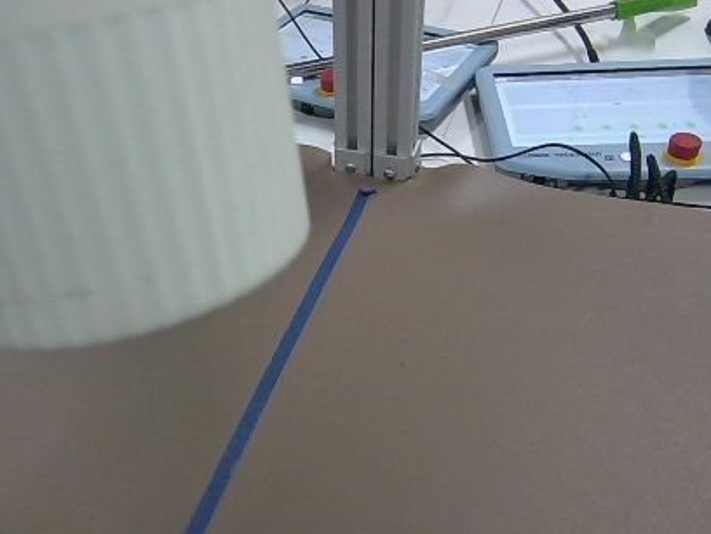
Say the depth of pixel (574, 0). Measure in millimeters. 1163 millimeters.
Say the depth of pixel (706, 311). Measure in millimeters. 536 millimeters.
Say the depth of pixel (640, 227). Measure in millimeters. 602 millimeters.
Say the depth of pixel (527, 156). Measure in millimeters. 810 millimeters.
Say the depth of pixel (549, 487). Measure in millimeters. 437 millimeters.
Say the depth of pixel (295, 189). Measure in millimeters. 190 millimeters.
